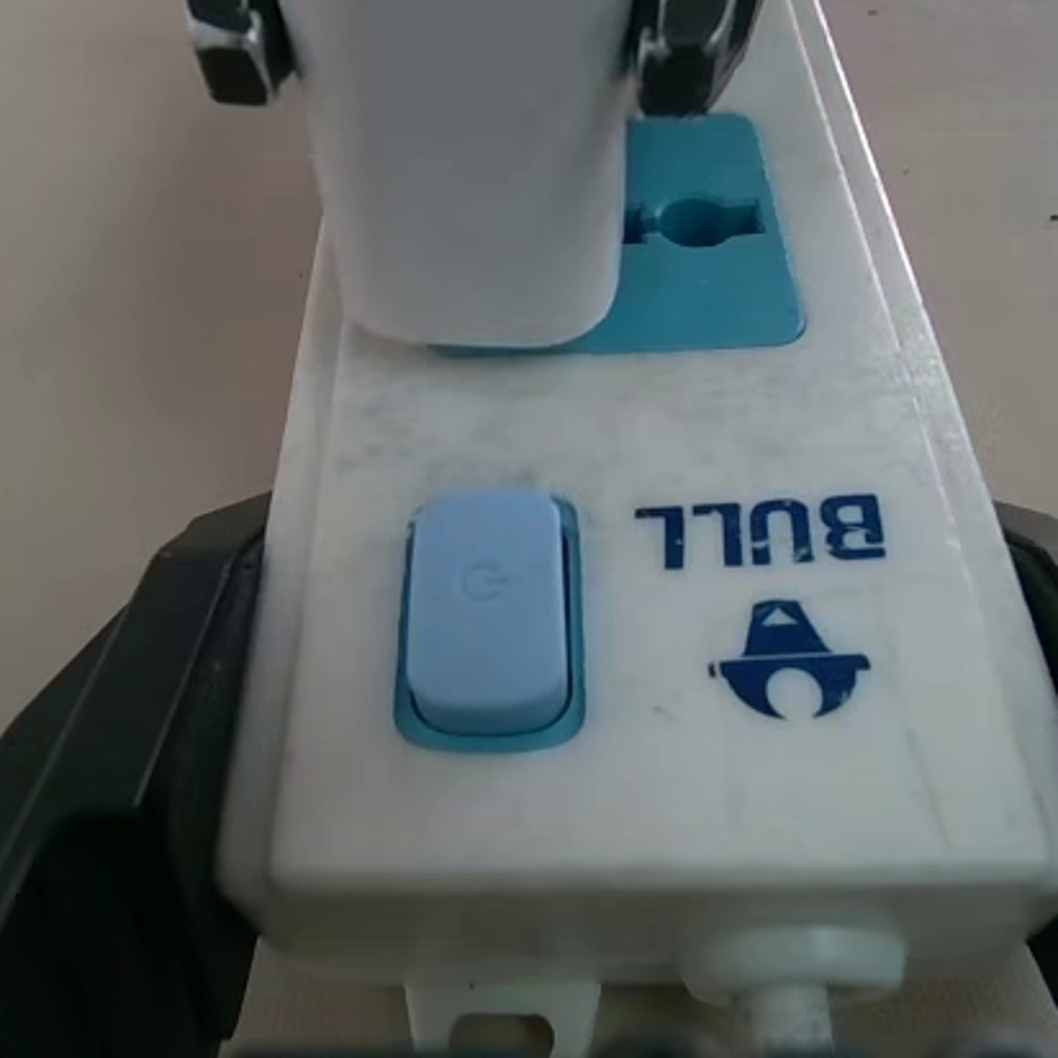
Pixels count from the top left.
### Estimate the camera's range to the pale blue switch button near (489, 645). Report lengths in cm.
Its depth is about 7.1cm.

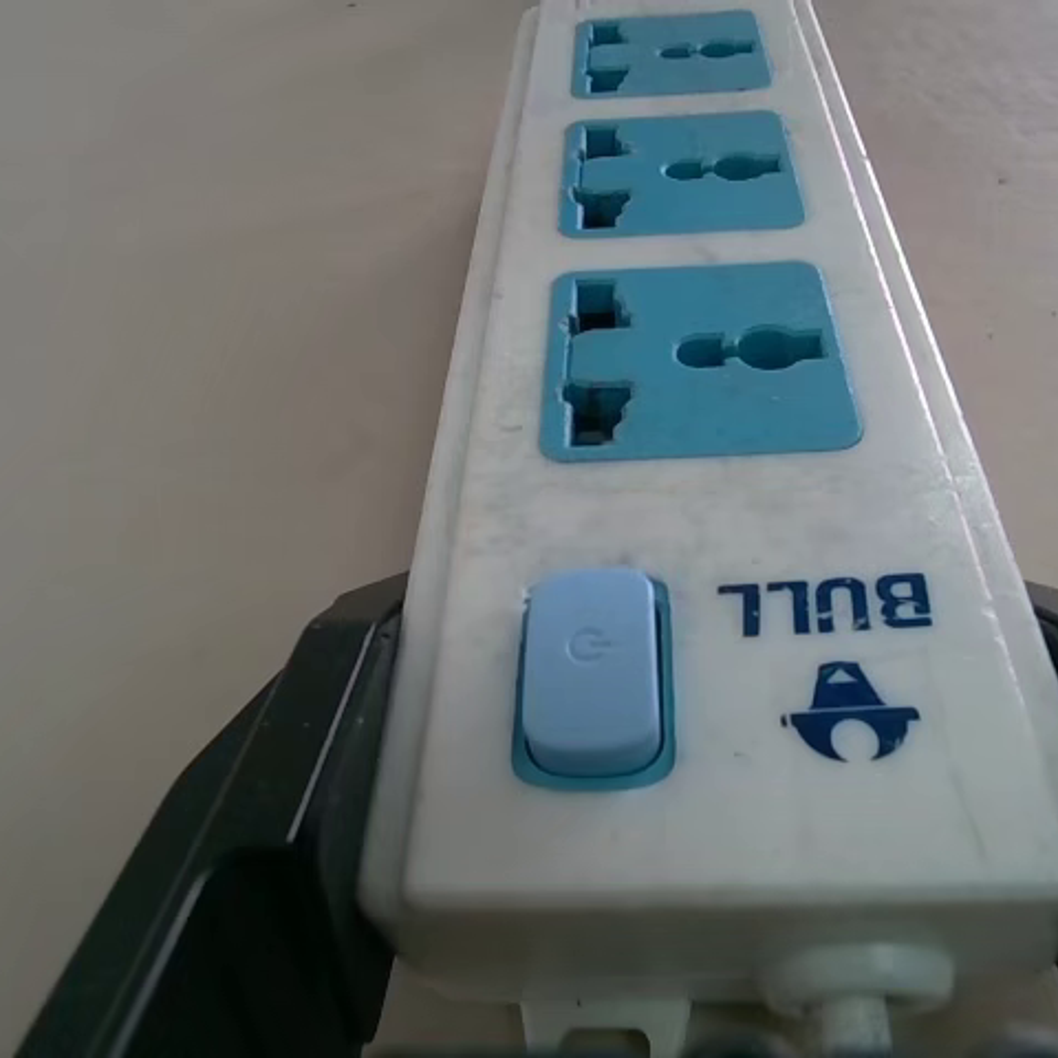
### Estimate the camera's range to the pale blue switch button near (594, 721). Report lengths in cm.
Its depth is about 6.6cm.

